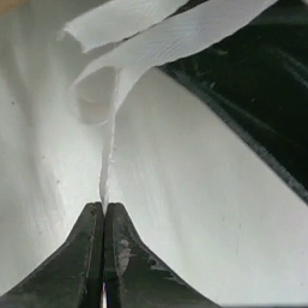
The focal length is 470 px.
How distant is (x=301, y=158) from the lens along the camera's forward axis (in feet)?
0.450

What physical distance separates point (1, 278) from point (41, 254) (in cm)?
1.9

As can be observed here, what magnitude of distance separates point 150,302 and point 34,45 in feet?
0.423

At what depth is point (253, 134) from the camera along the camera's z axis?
0.448ft

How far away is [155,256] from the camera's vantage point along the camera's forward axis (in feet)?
0.326

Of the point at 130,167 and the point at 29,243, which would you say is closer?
the point at 29,243

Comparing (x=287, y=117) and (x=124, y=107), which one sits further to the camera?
(x=124, y=107)

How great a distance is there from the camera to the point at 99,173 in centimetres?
19.6

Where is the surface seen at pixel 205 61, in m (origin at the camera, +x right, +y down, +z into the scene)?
(0.014, -0.025, 0.130)

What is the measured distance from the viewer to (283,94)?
0.129m

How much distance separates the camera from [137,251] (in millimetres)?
103

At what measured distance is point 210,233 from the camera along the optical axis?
0.871 ft

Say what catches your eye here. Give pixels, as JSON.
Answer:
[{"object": "thin white tie ribbon", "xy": [165, 23]}]

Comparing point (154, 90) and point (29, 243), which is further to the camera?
point (154, 90)

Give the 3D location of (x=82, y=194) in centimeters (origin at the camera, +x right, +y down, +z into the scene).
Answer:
(-2.9, 1.6, 18.7)

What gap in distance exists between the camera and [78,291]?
0.265ft

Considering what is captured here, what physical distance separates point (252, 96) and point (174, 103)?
0.409ft

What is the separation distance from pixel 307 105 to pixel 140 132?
10.8 cm
